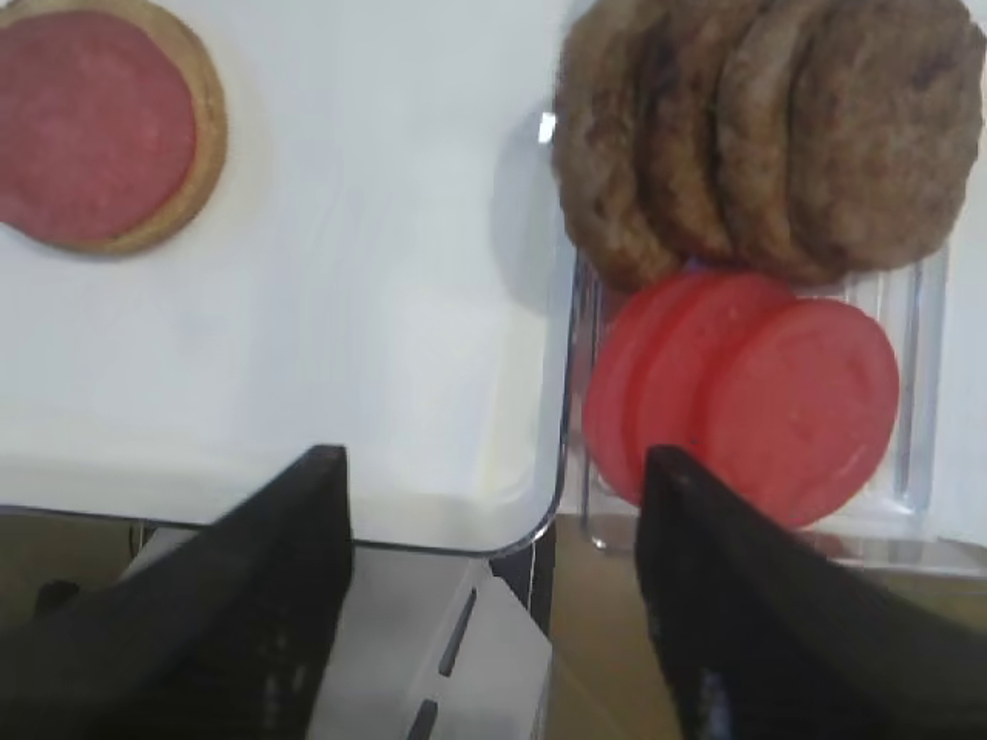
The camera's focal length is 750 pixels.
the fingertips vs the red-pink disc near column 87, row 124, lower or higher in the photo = lower
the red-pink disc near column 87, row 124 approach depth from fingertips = 170mm
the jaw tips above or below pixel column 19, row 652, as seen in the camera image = above
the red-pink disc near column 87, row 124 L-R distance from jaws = left: 141mm
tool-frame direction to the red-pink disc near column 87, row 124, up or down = up
